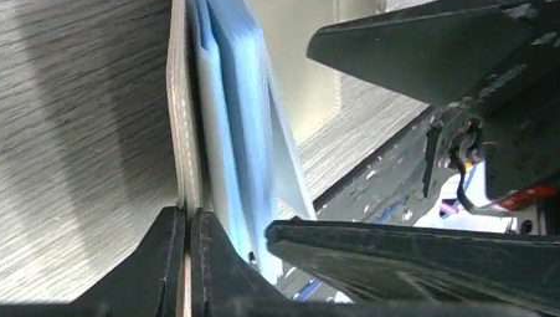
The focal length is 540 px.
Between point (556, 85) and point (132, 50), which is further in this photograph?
point (556, 85)

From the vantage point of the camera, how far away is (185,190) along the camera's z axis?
14.1cm

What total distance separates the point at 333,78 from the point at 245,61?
156mm

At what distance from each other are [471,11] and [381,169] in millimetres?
216

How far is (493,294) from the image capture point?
0.437ft

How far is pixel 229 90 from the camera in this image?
5.69 inches

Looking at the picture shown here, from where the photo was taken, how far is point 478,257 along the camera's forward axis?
142 mm

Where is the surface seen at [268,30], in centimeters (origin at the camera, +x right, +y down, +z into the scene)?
(-0.6, -5.5, 23.4)

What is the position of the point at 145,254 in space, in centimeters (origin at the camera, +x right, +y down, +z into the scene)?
(-2.6, 1.8, 10.0)

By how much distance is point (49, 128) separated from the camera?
15.5cm

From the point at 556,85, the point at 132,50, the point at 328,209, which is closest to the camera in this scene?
the point at 132,50

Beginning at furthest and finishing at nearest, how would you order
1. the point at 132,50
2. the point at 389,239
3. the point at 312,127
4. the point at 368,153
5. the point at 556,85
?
1. the point at 368,153
2. the point at 312,127
3. the point at 556,85
4. the point at 132,50
5. the point at 389,239

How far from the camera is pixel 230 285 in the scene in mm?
88

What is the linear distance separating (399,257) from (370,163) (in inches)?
9.07

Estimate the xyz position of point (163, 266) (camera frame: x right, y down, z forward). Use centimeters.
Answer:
(-2.1, 1.9, 9.5)

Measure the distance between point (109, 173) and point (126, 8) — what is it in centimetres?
5.7

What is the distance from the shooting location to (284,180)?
18.6 cm

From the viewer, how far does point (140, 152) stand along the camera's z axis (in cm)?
19.2

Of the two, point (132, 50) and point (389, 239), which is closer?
point (389, 239)

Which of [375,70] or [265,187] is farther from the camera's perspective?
[375,70]

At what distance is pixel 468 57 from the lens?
0.20 m

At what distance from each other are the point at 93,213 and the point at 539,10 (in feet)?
0.53

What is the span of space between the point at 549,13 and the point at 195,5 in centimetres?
11.4
